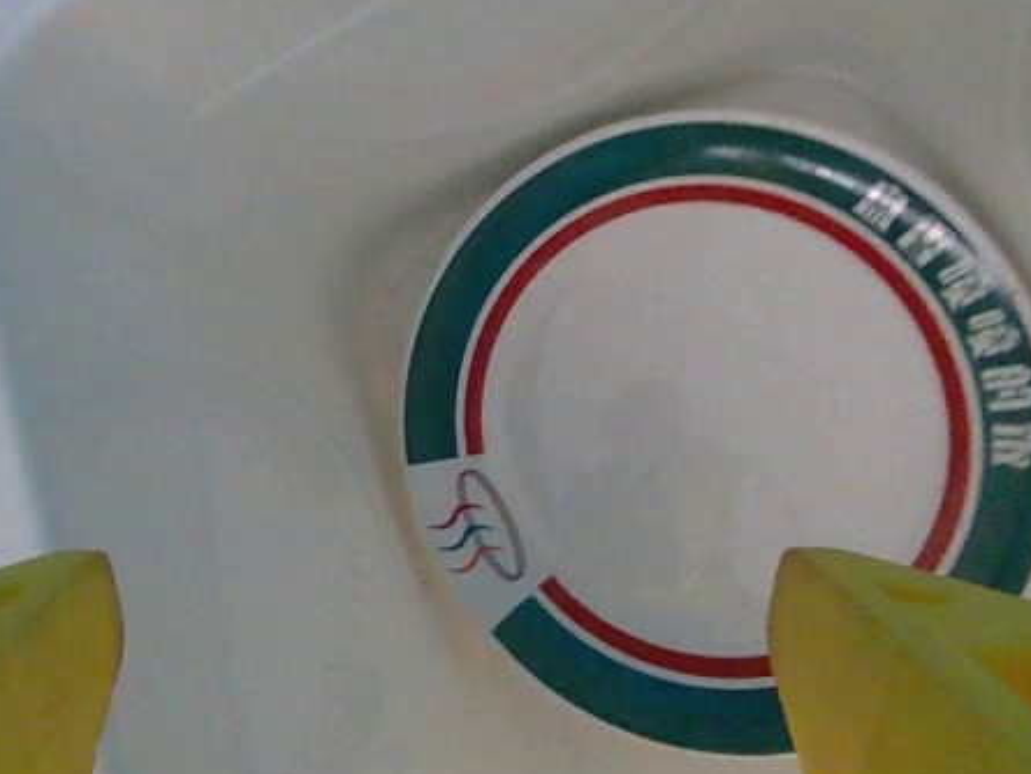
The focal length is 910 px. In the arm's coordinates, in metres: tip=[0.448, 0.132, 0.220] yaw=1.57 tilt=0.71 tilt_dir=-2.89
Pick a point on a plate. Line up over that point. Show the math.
Plate: pixel (717, 341)
Where the gripper would land: (570, 514)
Offset right in the picture ≈ 0.044 m
Offset up in the picture ≈ 0.048 m
Picture right, in the arm's axes = (cos(yaw), sin(yaw)) = (cos(1.57), sin(1.57)) = (0.001, 1.000)
Picture up, in the arm's axes = (-sin(yaw), cos(yaw)) = (-1.000, 0.001)
Move = offset right · picture right + offset up · picture up = 0.044 · (0.001, 1.000) + 0.048 · (-1.000, 0.001) = (-0.048, 0.044) m
Goal = tip + move = (0.448, 0.132) + (-0.048, 0.044) = (0.400, 0.176) m
Distance to move = √((-0.048)² + 0.044²) = 0.065 m
Lined up before the move (within 0.02 m)? 0.065 ≥ 0.02, so no
